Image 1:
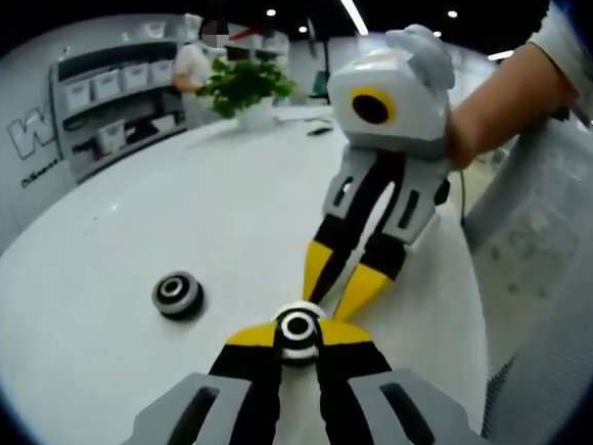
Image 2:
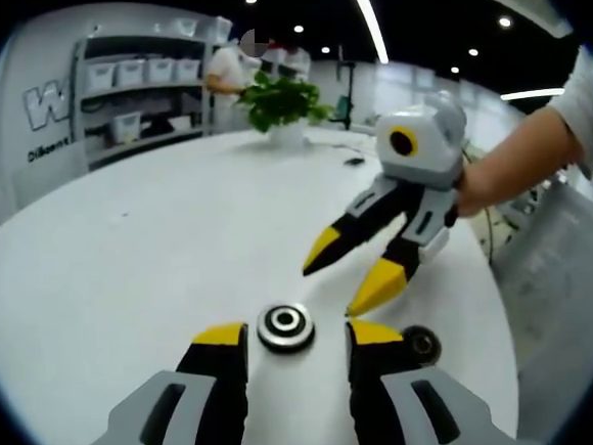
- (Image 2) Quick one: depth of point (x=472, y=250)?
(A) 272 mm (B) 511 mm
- A
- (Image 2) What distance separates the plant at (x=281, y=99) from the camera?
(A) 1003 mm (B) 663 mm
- B
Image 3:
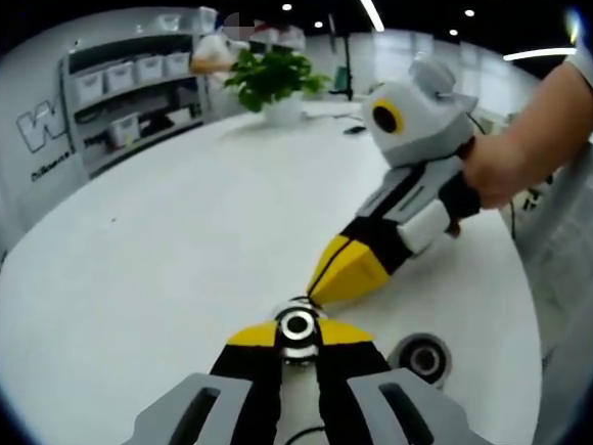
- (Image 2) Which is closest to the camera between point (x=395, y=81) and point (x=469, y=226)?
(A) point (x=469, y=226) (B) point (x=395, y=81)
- A
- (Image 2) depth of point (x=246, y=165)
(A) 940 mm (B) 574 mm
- B
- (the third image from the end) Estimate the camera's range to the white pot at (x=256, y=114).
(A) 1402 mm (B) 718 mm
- B
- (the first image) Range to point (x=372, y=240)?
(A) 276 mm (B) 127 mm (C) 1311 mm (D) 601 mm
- B
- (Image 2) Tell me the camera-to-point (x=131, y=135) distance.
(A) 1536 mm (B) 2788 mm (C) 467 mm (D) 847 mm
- A
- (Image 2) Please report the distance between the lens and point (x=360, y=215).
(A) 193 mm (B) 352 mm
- A
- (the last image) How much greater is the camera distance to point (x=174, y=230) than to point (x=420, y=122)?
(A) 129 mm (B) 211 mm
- A
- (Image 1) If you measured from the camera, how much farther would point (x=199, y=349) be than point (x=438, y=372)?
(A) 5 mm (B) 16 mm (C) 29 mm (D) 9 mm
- C
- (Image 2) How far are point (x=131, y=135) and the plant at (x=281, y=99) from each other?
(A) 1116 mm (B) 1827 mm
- B
